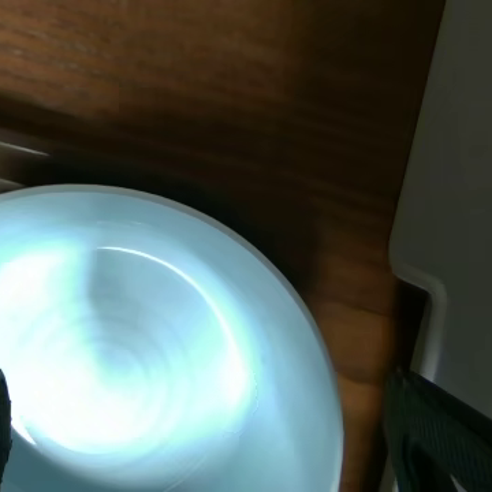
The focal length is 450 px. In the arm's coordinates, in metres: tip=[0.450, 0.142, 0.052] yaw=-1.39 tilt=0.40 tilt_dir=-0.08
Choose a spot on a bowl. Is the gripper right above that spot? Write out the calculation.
Bowl: at (84, 287)
Where the gripper would land: (185, 346)
Offset right in the picture: about -0.032 m
Offset up in the picture: about 0.018 m
Picture right, in the arm's axes = (cos(yaw), sin(yaw)) = (cos(-1.39), sin(-1.39)) = (0.180, -0.984)
Picture up, in the arm's axes = (-sin(yaw), cos(yaw)) = (0.984, 0.180)
Move = offset right * picture right + offset up * picture up = -0.032 * (0.180, -0.984) + 0.018 * (0.984, 0.180) = (0.012, 0.035) m
Goal = tip + move = (0.450, 0.142) + (0.012, 0.035) = (0.462, 0.177) m
Length of the move = sqrt(0.012^2 + 0.035^2) = 0.037 m
Lined up (within 0.02 m)? 0.037 >= 0.02, so no
